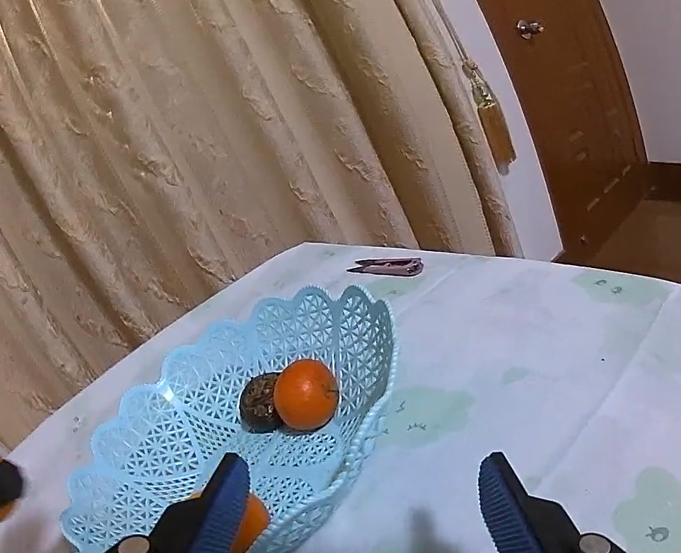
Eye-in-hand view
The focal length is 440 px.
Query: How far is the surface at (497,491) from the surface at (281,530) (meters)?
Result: Somewhere around 0.079 meters.
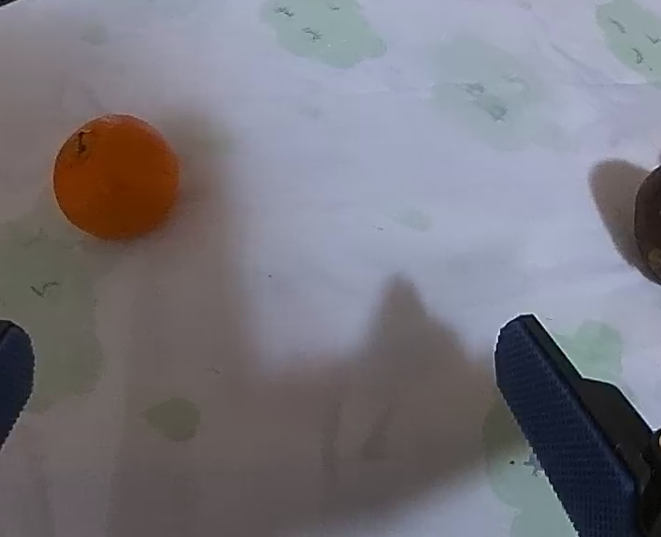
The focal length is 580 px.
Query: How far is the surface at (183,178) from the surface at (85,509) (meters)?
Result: Somewhere around 0.110 meters.
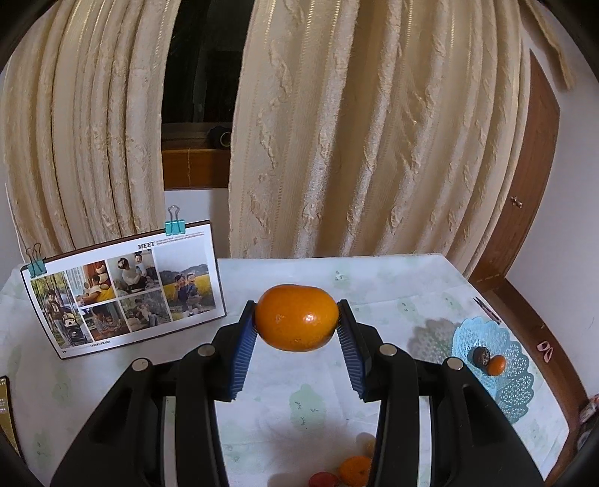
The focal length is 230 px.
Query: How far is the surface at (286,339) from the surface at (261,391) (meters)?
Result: Somewhere around 0.197 meters.
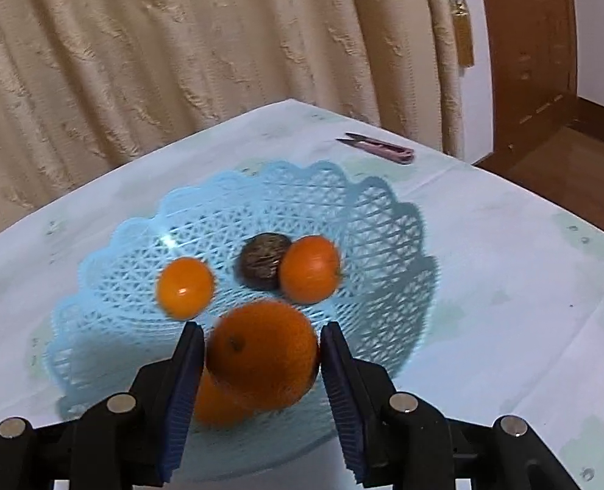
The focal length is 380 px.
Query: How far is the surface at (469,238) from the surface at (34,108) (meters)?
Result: Somewhere around 0.640 meters.
